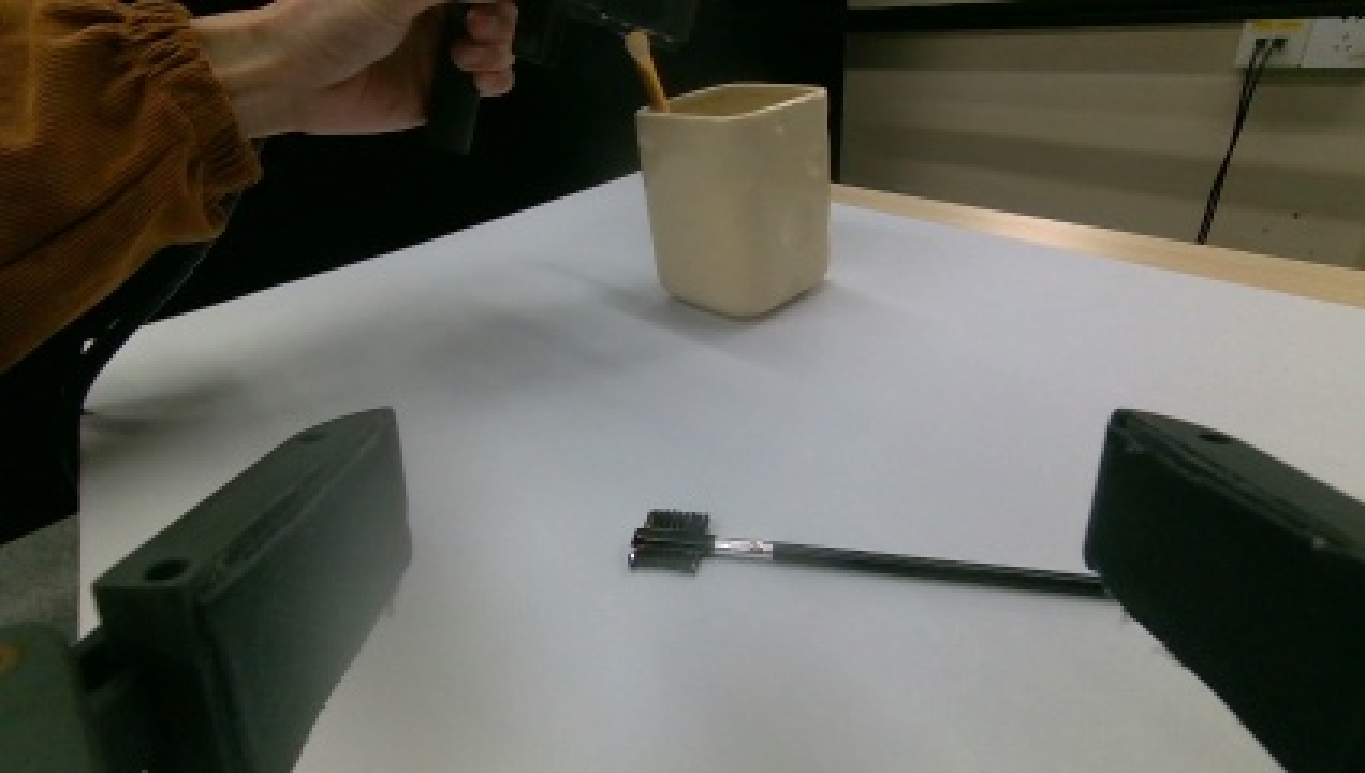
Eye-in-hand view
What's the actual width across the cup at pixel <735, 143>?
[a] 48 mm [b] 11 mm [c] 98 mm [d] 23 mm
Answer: [c]
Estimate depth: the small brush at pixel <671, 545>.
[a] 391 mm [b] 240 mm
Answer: [b]
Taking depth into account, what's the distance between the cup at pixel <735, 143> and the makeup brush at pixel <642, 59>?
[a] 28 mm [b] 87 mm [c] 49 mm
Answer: [b]
